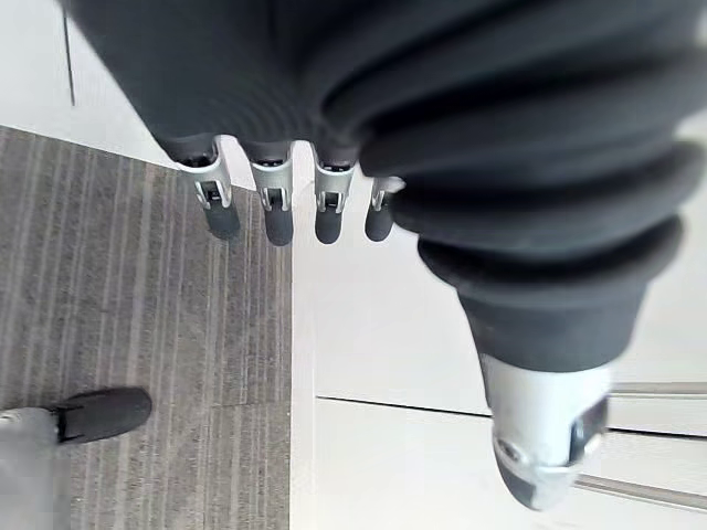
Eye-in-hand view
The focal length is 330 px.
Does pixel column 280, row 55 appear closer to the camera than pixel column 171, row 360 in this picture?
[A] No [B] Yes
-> B
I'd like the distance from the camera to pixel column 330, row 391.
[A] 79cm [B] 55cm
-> B
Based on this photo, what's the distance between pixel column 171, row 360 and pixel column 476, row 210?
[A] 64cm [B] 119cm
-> A
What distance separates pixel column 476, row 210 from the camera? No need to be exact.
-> 6cm
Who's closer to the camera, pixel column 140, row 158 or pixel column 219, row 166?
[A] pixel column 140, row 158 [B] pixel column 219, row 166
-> B
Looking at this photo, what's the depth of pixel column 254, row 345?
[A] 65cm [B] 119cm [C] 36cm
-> A
